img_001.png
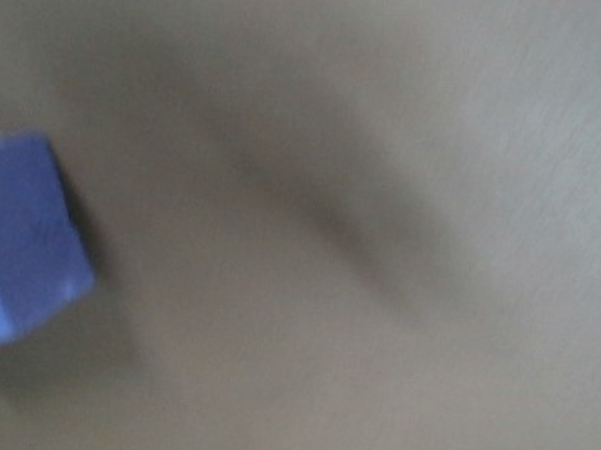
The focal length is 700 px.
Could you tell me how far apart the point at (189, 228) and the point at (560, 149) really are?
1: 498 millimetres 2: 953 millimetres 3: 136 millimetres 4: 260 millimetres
3
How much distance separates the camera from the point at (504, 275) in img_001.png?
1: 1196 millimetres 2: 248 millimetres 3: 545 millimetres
2
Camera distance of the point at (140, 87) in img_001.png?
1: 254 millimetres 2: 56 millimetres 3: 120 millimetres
1
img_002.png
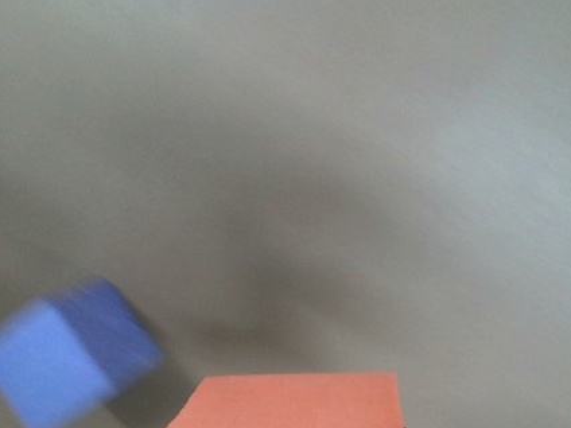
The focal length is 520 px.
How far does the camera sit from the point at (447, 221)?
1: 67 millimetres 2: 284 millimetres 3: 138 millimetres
2
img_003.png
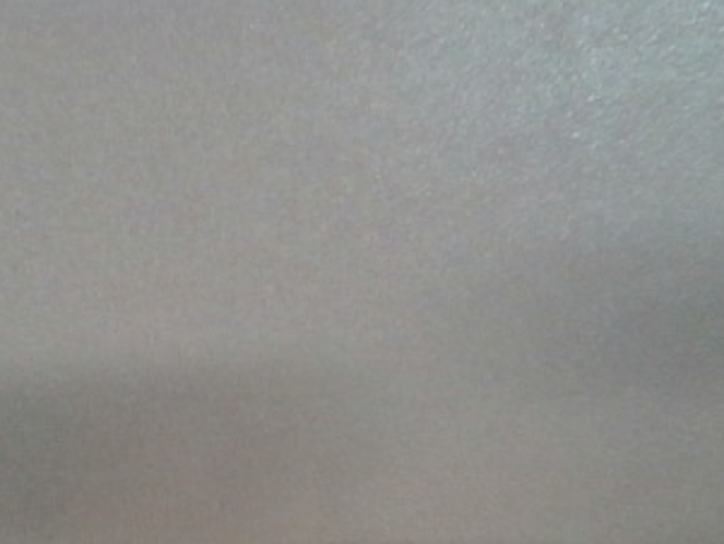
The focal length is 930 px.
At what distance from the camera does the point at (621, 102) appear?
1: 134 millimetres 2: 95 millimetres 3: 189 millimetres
3
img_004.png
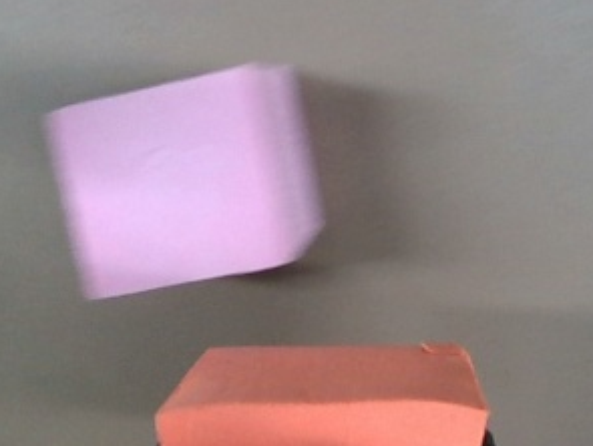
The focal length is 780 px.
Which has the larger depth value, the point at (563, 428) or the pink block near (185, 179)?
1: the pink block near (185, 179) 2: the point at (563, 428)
2
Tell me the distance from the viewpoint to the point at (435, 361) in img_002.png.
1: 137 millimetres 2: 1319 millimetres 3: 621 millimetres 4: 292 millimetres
4
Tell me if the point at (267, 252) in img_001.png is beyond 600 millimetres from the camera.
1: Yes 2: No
2
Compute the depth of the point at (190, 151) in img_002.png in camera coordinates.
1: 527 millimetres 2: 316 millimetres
2
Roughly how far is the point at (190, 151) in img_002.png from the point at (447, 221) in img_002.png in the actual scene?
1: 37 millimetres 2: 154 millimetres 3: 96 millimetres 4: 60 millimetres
2
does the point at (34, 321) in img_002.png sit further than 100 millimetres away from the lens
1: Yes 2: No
1
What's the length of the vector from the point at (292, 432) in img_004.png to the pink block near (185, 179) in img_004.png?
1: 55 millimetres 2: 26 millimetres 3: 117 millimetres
3
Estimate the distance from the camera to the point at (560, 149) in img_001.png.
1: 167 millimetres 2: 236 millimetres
2
